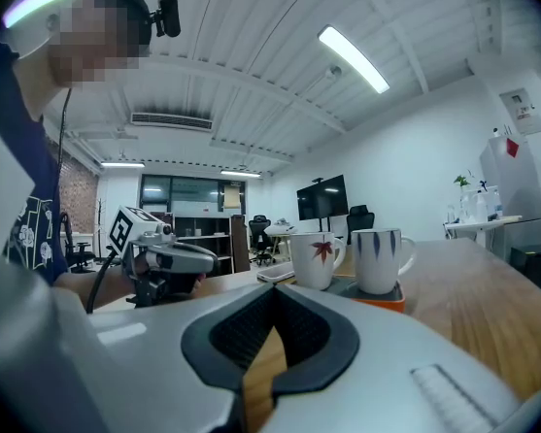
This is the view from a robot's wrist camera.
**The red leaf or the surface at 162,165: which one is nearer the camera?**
the red leaf

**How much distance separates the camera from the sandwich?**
can't see any sandwich

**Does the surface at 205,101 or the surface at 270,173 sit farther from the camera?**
the surface at 270,173

